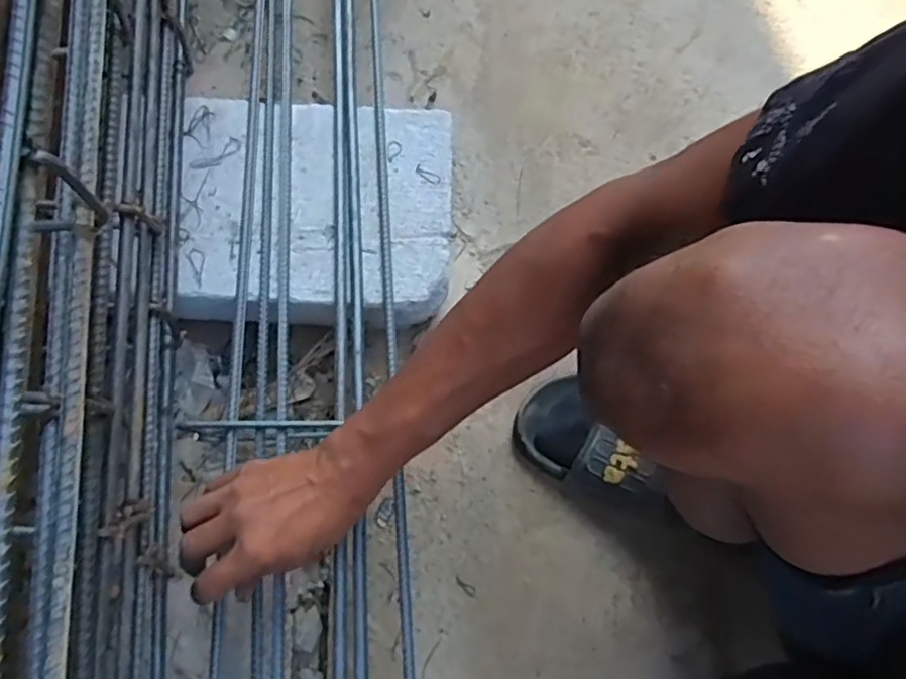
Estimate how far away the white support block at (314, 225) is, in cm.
59.0
